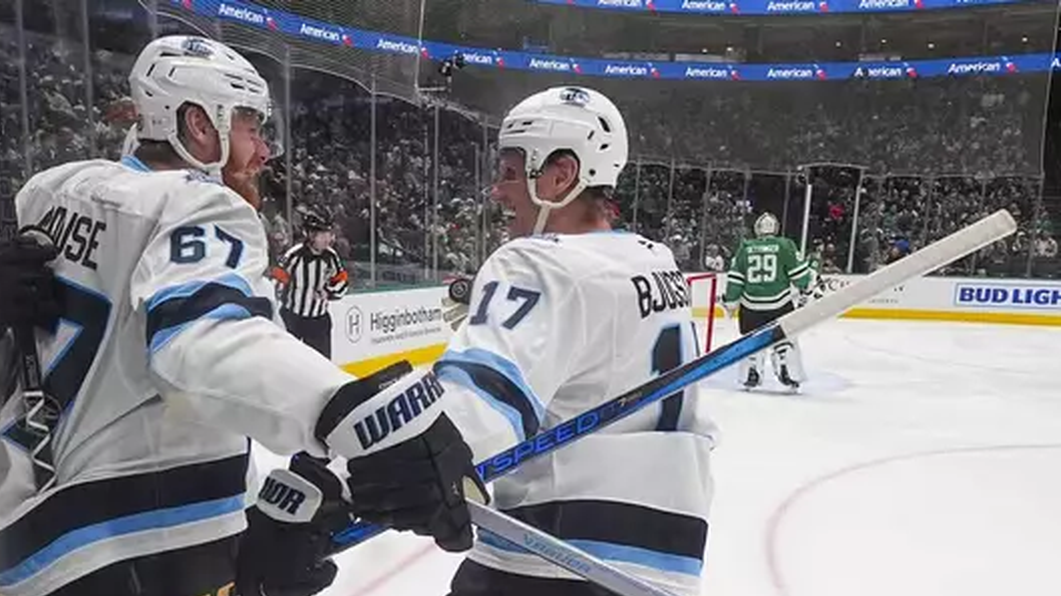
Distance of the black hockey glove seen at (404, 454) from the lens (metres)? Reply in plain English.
The black hockey glove seen at (404, 454) lies at roughly 1.80 metres from the camera.
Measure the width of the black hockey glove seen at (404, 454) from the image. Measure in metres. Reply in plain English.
The true width of the black hockey glove seen at (404, 454) is 0.18 metres.
